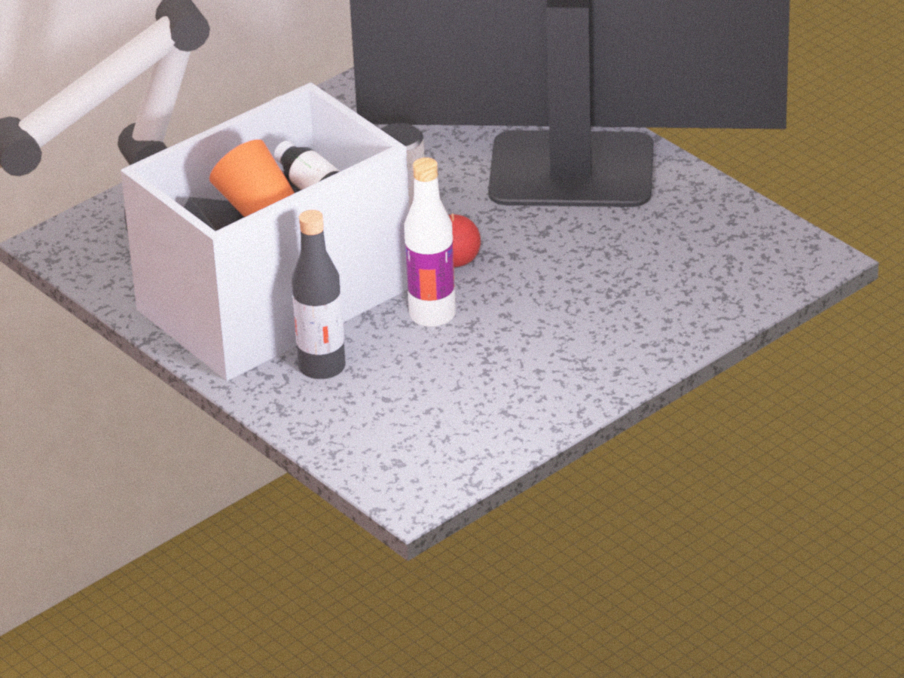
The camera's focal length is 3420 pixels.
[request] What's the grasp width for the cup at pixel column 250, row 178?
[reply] About 0.08 m.
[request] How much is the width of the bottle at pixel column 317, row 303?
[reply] Around 0.06 m, I'd say.
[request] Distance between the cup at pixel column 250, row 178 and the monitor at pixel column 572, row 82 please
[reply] That's roughly 0.50 m.
